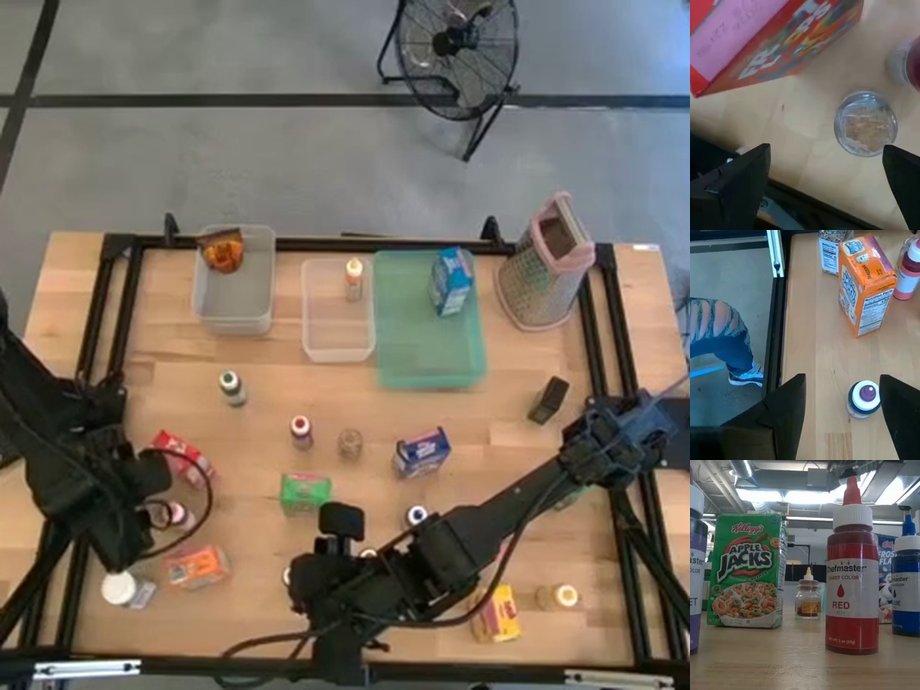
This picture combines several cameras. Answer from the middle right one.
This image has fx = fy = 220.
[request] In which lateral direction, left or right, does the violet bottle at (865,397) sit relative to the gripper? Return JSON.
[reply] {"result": "right"}
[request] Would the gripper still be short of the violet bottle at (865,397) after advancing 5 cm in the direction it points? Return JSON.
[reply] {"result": true}
